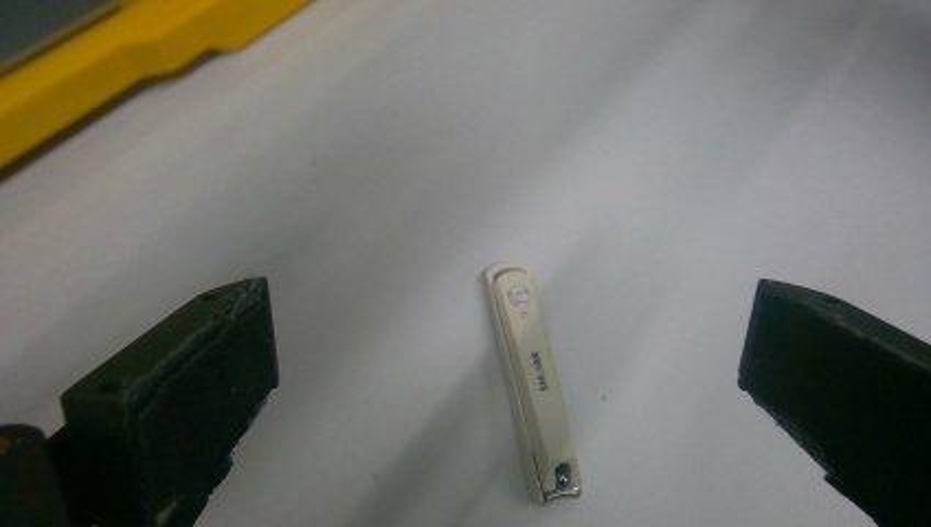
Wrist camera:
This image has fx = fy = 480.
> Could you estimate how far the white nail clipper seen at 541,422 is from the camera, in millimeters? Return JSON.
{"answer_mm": 133}
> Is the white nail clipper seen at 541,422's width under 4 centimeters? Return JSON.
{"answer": true}
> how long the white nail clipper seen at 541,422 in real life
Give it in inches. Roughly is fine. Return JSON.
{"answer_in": 3}
